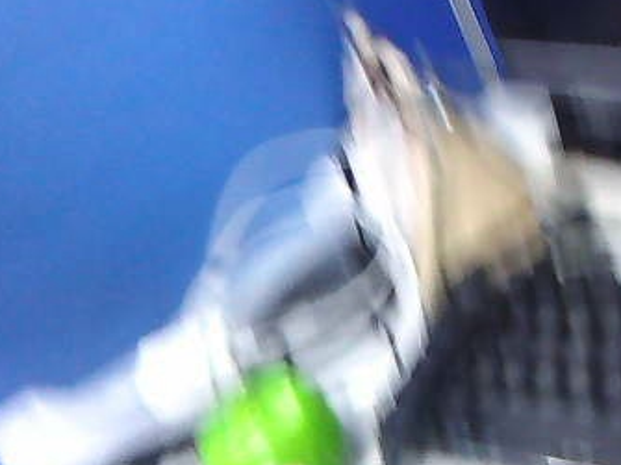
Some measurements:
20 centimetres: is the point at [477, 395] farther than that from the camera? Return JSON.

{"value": true}

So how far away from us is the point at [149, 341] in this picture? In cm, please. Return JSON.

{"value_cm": 68.4}

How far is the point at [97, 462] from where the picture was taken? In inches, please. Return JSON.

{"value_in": 24.9}

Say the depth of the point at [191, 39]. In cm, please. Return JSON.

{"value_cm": 64.9}

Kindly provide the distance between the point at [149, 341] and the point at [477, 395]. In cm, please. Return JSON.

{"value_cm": 31.4}

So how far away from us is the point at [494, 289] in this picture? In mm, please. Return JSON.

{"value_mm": 494}

